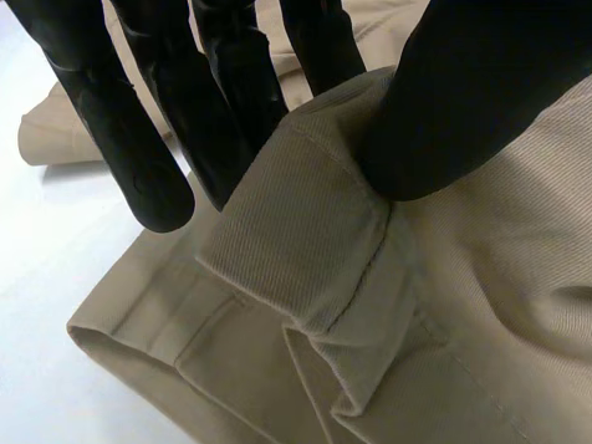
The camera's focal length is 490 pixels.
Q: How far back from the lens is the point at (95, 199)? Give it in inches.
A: Around 10.3 inches
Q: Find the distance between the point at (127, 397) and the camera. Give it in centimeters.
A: Around 18.2 centimeters
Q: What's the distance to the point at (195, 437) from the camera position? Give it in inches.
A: Around 6.4 inches
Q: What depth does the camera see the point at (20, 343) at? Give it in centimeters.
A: Around 21.5 centimeters
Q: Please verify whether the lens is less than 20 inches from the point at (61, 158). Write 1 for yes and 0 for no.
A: 1
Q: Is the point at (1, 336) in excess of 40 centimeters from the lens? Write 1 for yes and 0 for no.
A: 0
